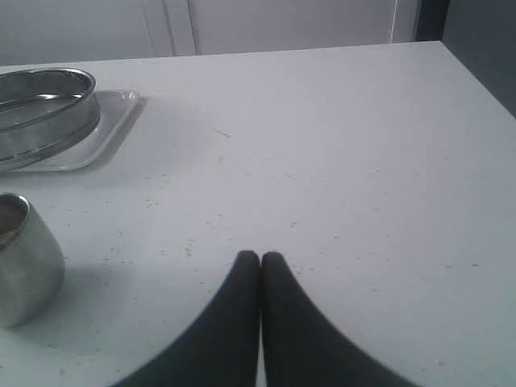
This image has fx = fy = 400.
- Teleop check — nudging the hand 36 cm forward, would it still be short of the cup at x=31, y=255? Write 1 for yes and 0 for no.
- 0
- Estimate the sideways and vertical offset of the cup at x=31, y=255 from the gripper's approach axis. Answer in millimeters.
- The gripper should go 156 mm to the left and 78 mm down.
